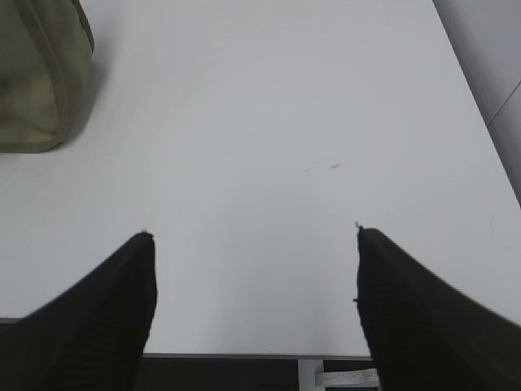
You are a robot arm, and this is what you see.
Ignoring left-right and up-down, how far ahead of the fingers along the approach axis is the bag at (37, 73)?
about 30.1 cm
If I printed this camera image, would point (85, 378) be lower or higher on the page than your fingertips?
lower
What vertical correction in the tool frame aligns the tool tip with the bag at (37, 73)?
up: 0.7 cm
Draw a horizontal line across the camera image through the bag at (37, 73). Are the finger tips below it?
yes
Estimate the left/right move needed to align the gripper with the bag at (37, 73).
left: 20.7 cm
